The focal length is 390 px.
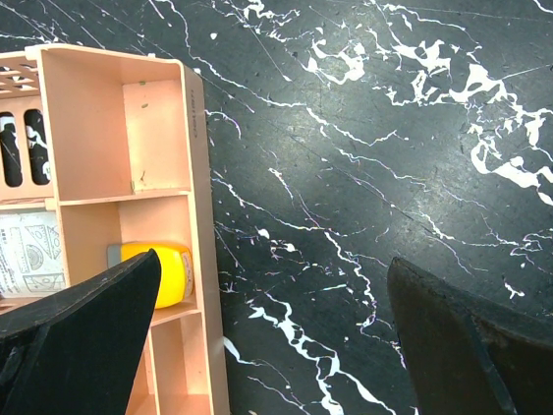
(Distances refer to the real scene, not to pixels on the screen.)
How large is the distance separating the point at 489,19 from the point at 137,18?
0.805ft

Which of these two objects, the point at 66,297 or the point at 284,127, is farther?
the point at 284,127

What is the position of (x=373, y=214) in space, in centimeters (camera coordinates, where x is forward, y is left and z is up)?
(27.8, -7.0, -0.5)

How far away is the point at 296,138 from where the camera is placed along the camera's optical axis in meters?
0.28

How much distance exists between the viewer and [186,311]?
9.98 inches

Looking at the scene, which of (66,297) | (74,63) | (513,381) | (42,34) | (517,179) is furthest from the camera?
(42,34)

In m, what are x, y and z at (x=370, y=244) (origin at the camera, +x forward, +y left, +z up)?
(0.281, -0.069, -0.027)

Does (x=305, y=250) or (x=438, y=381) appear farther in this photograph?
(x=305, y=250)

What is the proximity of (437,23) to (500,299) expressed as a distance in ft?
0.65

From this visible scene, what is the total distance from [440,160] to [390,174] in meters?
0.04

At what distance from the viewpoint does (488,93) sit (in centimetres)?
26.1

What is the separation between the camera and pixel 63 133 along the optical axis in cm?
21.4

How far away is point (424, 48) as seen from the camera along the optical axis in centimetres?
26.3

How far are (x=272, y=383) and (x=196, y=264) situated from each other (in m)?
0.12

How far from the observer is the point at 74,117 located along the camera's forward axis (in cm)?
22.5

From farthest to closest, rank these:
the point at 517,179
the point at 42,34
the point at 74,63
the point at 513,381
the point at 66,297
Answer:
1. the point at 42,34
2. the point at 517,179
3. the point at 74,63
4. the point at 66,297
5. the point at 513,381

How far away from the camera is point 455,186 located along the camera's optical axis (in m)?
0.27

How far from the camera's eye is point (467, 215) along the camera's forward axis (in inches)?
10.68

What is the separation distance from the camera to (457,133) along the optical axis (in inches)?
10.48

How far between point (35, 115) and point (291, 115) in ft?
0.65

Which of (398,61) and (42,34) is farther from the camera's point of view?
(42,34)

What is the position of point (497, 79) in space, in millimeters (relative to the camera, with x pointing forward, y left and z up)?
(260, -149, 87)

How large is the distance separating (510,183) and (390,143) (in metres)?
0.09
